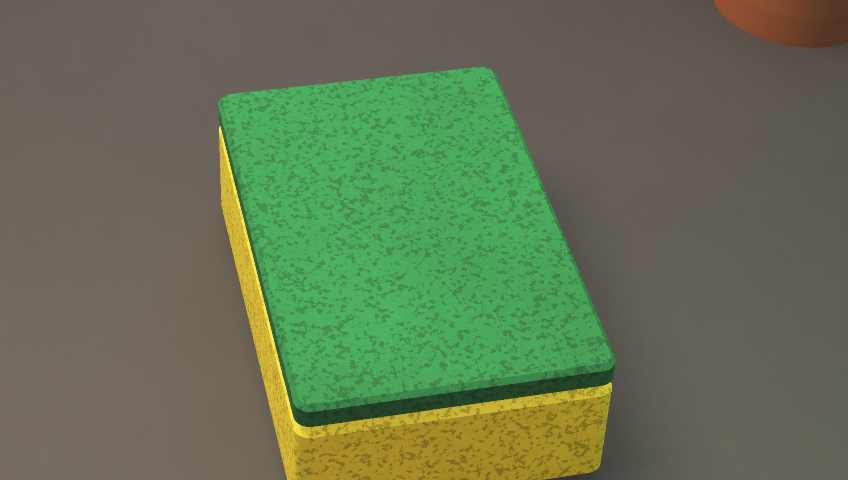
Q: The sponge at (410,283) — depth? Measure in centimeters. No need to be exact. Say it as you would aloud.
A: Thirty-nine centimetres.
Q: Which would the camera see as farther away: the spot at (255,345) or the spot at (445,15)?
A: The spot at (445,15).
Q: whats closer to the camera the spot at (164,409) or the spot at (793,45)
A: The spot at (164,409).
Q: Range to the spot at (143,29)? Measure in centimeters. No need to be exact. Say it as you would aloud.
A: Fifty-one centimetres.
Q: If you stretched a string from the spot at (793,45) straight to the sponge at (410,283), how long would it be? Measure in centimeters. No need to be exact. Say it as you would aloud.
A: Sixteen centimetres.
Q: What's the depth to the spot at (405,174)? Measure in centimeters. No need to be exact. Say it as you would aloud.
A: Forty-two centimetres.
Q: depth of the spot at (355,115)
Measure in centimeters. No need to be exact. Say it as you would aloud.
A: Forty-three centimetres.
